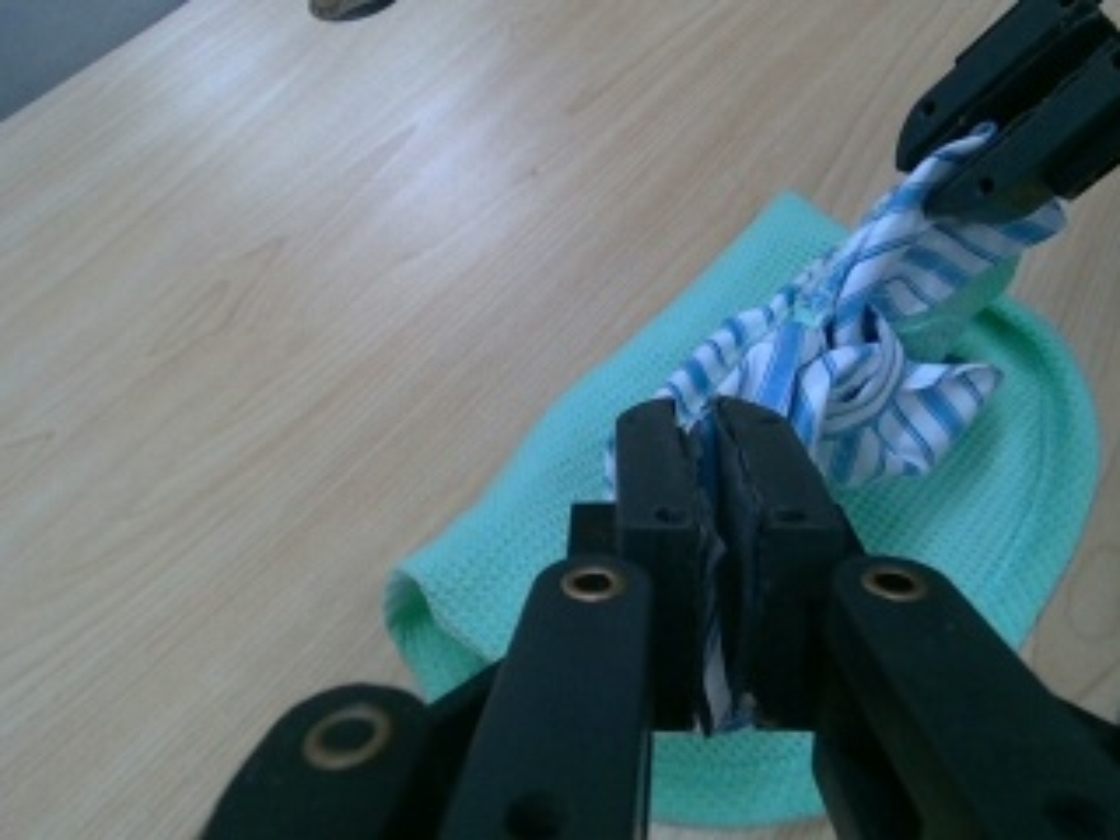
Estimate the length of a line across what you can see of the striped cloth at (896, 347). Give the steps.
Real size ≈ 4.5 cm
Edge pixels: (823, 255), (963, 430)
Apparent size = sqrt((963 - 823)^2 + (430 - 255)^2) = 224 px
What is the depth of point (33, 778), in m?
0.184
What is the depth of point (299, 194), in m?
0.290
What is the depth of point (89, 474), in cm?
23.1
